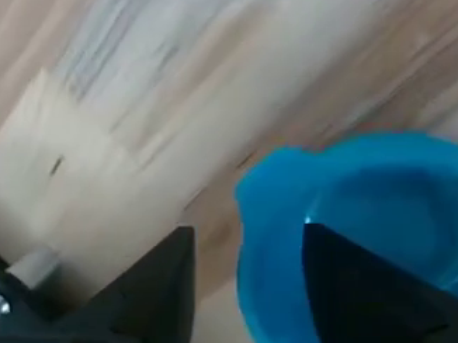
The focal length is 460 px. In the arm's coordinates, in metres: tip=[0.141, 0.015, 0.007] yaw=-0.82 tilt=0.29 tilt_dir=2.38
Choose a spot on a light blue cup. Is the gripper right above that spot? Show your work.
Light blue cup: at (402, 190)
Going straight down, the gripper lands at: (257, 220)
Offset right in the picture ≈ 0.037 m
Offset up in the picture ≈ 0.008 m
Picture right, in the arm's axes = (cos(yaw), sin(yaw)) = (cos(-0.82), sin(-0.82)) = (0.682, -0.731)
Picture up, in the arm's axes = (-sin(yaw), cos(yaw)) = (0.731, 0.682)
Move = offset right × picture right + offset up × picture up = 0.037 × (0.682, -0.731) + 0.008 × (0.731, 0.682) = (0.031, -0.022) m
New position = tip + move = (0.141, 0.015) + (0.031, -0.022) = (0.172, -0.007) m
Distance to move = √(0.031² + (-0.022)²) = 0.038 m
Lined up (within 0.02 m)? 0.038 ≥ 0.02, so no
